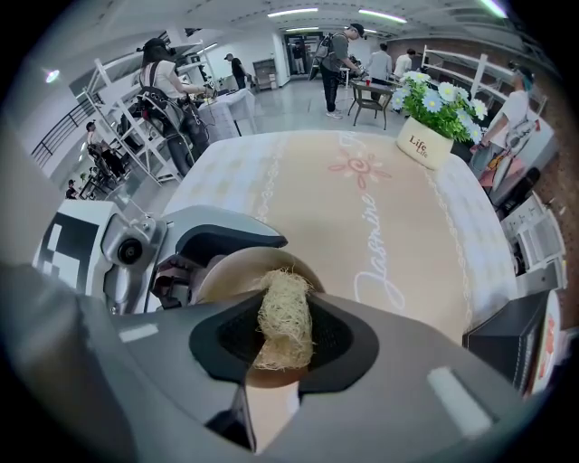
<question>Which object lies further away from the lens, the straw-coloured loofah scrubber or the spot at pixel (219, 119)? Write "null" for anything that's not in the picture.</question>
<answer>the spot at pixel (219, 119)</answer>
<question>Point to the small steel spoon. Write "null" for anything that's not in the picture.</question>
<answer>null</answer>
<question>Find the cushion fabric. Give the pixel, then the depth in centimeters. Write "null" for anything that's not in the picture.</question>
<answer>null</answer>
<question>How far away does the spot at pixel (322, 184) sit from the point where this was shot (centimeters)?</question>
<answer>21.6cm</answer>
